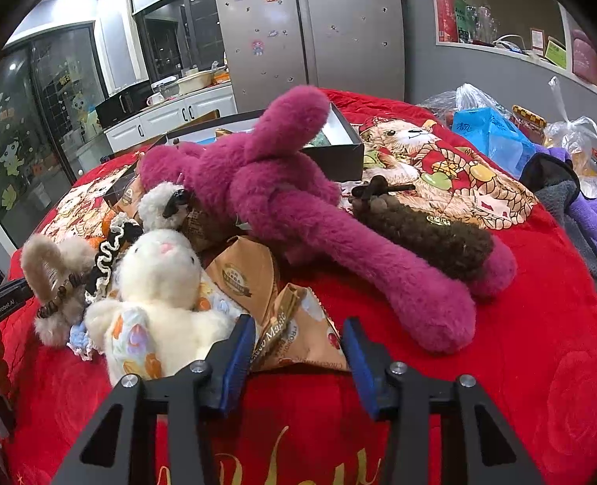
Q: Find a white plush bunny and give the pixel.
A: [161, 296]
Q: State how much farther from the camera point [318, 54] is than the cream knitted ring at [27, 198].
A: I can't spot any cream knitted ring.
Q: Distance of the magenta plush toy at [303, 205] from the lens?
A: 120 mm
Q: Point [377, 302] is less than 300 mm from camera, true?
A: yes
